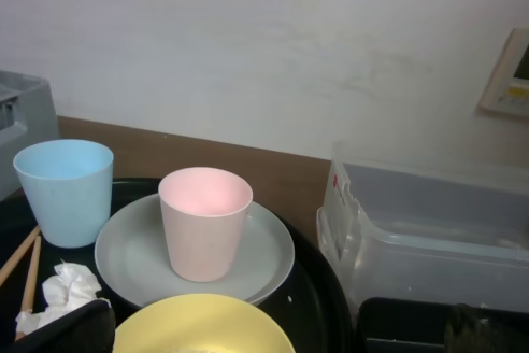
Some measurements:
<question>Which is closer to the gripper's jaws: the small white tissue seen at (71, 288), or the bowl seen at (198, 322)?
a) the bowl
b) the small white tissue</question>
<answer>a) the bowl</answer>
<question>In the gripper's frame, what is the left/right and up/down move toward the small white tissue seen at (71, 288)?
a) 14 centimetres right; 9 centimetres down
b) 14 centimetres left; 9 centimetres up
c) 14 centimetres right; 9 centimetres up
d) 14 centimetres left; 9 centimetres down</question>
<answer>d) 14 centimetres left; 9 centimetres down</answer>
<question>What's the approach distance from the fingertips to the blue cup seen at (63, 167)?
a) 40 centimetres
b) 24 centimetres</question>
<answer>b) 24 centimetres</answer>
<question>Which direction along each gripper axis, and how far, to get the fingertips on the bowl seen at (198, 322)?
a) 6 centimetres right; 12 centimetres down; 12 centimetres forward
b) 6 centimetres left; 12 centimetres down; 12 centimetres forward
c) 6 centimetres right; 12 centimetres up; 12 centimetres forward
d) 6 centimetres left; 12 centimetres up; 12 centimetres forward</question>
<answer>b) 6 centimetres left; 12 centimetres down; 12 centimetres forward</answer>
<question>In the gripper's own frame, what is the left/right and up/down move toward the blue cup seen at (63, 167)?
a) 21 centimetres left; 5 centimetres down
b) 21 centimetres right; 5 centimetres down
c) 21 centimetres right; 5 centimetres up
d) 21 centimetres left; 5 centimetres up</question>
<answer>a) 21 centimetres left; 5 centimetres down</answer>
